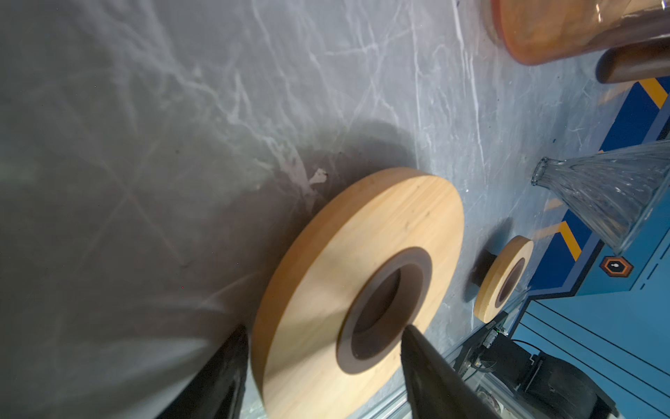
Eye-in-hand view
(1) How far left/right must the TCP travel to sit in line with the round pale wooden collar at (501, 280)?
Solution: 17.6 cm right
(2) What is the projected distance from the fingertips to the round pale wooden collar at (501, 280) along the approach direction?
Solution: 11.3 cm
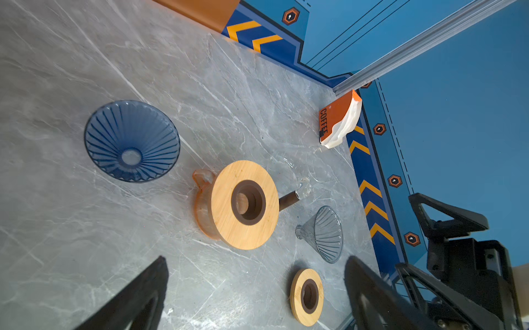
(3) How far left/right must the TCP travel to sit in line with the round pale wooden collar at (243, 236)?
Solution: 1.7 cm left
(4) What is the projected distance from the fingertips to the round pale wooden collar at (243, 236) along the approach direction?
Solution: 12.1 cm
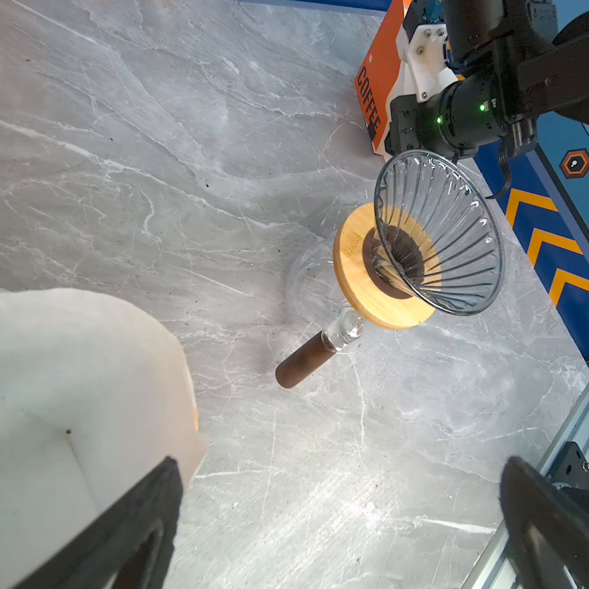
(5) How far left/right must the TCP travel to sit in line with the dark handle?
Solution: 2.0 cm left
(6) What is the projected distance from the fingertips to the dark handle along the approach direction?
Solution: 14.8 cm
